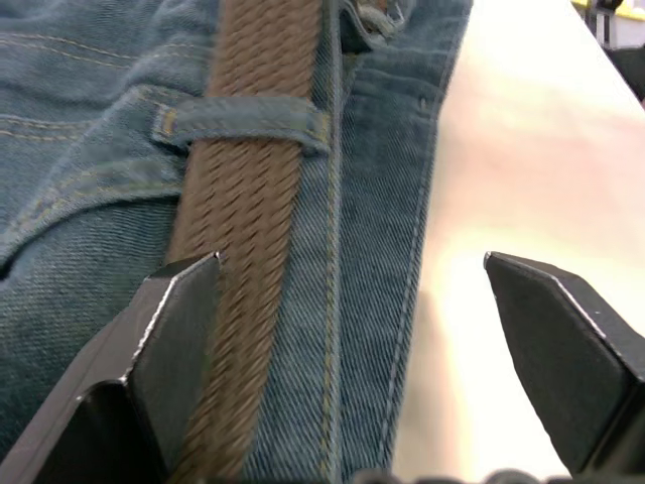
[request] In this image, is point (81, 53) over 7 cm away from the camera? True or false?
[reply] true
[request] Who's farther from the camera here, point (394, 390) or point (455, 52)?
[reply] point (455, 52)
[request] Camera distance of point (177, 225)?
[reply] about 10.4 cm
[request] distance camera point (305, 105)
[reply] about 12.0 cm
